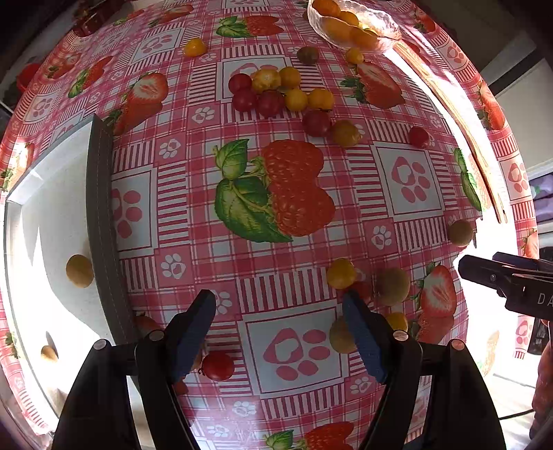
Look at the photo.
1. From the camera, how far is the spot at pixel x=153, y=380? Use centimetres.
4.8
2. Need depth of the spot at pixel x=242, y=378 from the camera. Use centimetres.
13.3
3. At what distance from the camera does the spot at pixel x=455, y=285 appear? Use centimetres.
15.6
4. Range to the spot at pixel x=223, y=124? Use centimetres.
15.4
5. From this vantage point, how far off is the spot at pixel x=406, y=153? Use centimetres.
16.6
